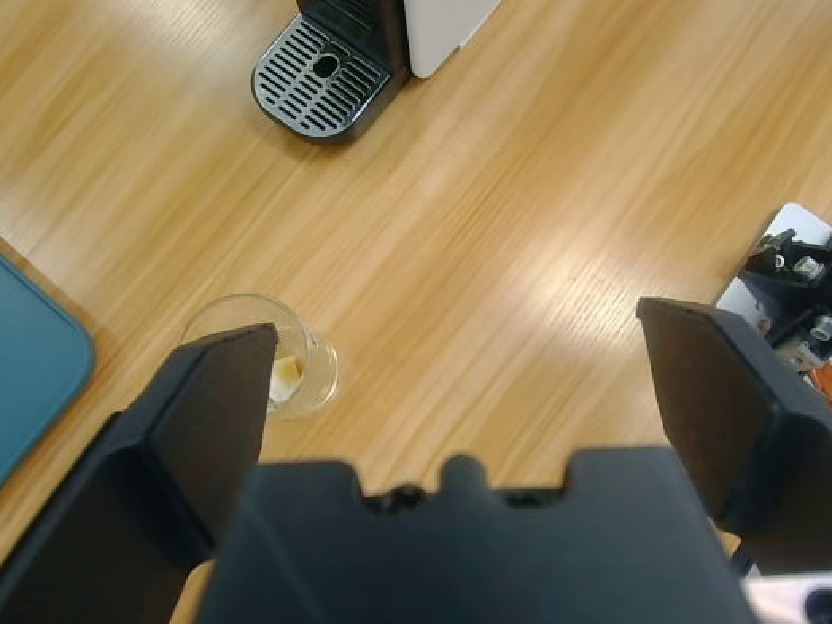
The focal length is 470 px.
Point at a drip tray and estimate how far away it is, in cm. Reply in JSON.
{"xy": [315, 85], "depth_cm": 33.3}
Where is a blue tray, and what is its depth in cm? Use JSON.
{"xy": [11, 358], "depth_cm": 33.2}
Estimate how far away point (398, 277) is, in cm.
34.5
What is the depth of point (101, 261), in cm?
34.3
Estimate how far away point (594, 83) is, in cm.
36.4
